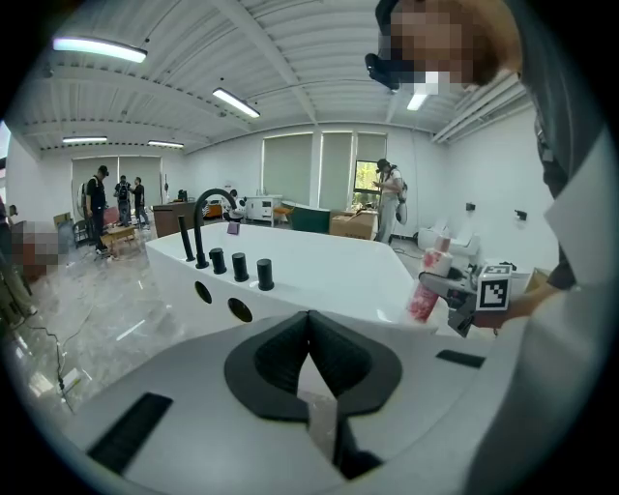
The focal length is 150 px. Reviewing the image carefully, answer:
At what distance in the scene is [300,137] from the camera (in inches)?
125.12

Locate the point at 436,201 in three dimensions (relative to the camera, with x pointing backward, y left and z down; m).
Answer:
(-2.636, -2.925, -0.981)

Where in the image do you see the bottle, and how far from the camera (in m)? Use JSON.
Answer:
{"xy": [422, 305], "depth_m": 0.263}

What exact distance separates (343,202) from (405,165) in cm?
168.7

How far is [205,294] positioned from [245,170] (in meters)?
4.163

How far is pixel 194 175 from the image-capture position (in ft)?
13.591

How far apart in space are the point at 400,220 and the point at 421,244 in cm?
71.2

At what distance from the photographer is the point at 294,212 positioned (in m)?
3.043

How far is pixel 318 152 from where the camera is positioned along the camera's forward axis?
10.400 ft

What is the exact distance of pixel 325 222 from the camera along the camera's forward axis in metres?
3.072

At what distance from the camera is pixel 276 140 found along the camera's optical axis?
3321 millimetres

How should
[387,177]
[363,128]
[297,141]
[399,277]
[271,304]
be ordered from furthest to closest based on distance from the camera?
[297,141]
[363,128]
[387,177]
[399,277]
[271,304]

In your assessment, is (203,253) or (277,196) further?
(277,196)

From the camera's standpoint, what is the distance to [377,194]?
3.266 metres

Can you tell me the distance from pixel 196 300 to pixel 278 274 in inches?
15.74

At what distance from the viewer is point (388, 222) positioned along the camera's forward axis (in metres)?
2.188

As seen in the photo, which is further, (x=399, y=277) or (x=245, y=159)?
(x=245, y=159)

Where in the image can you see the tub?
(320,260)

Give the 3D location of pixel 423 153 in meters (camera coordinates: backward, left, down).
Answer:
(-2.454, -2.566, -2.050)
